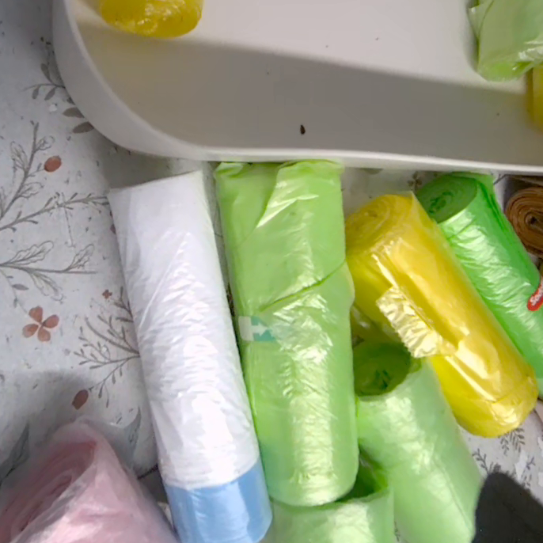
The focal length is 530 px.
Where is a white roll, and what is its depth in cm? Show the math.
Location: (173, 279)
Endpoints: (144, 376), (239, 357)
Apparent size = sqrt((239 - 144)^2 + (376 - 357)^2) = 97 px
True size: about 3.9 cm
Depth = focal length * true size / apparent size = 530 * 3.9 / 97 = 21.3 cm
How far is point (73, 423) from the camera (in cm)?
21.6
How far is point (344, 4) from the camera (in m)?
0.29
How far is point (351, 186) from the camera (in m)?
0.30
